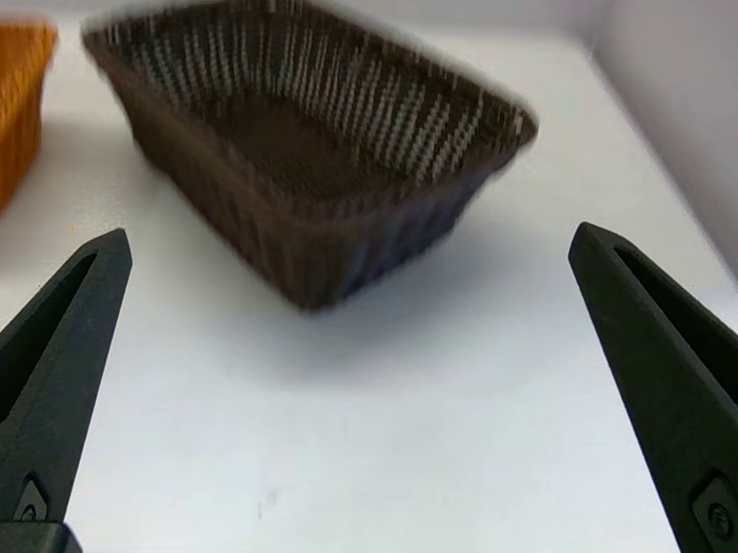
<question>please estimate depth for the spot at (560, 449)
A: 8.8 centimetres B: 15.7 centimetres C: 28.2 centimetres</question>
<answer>C</answer>
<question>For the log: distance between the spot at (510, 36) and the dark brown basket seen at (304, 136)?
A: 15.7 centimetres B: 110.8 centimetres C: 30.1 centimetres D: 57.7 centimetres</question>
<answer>C</answer>
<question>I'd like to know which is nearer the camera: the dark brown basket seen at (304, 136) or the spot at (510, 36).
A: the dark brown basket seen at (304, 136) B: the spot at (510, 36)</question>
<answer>A</answer>
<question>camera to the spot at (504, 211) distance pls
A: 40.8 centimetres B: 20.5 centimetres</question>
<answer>A</answer>
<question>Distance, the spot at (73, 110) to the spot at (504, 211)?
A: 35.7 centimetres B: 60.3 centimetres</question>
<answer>A</answer>
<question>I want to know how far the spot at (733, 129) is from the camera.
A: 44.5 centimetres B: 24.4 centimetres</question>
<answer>A</answer>
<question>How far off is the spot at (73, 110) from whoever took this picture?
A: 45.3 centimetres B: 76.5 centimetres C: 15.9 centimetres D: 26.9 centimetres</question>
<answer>A</answer>
